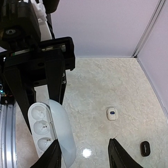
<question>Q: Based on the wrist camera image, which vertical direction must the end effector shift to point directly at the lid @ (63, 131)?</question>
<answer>up</answer>
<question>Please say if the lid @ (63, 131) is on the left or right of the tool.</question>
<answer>left</answer>
